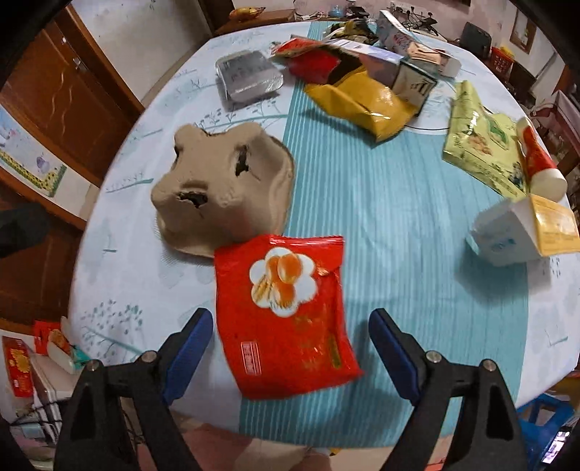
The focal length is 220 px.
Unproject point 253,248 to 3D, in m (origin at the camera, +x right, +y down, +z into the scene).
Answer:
(-0.023, -0.001, 0.133)

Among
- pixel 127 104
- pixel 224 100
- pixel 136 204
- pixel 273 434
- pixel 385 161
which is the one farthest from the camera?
pixel 127 104

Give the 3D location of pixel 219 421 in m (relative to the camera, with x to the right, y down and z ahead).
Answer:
(-0.052, 0.125, 0.119)

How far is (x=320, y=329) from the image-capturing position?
0.375 feet

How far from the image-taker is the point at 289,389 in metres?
0.113

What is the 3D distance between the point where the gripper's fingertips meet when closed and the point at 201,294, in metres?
0.069

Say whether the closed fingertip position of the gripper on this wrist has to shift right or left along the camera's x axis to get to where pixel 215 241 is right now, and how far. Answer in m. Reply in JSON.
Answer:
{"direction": "left", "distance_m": 0.051}

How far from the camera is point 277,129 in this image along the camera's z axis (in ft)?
0.603

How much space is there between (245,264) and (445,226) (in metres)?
0.145

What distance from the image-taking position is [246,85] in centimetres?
18.8

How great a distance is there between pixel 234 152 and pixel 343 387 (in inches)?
6.19

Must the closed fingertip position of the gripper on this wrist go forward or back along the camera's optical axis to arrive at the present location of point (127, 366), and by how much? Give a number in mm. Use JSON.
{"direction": "back", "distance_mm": 67}

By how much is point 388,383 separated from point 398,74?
256 mm

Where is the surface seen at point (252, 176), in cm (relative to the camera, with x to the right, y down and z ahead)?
(-2.2, -4.2, 12.1)

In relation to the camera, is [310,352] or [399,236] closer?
[310,352]

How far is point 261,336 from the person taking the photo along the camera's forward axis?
119 mm

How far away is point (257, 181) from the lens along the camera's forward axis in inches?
4.88

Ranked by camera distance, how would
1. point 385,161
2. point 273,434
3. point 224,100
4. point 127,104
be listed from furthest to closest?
point 127,104, point 224,100, point 385,161, point 273,434

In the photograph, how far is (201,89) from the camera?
236mm

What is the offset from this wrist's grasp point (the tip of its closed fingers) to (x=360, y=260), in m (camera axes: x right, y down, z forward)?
(0.044, -0.029, 0.010)

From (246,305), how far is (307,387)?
2.42 inches

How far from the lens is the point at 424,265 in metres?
0.132

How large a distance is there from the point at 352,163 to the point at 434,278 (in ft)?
0.348

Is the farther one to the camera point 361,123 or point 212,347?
point 361,123

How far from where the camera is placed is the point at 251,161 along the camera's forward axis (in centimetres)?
11.9

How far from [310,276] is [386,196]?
0.086 meters

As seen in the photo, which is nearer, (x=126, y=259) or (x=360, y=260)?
(x=360, y=260)
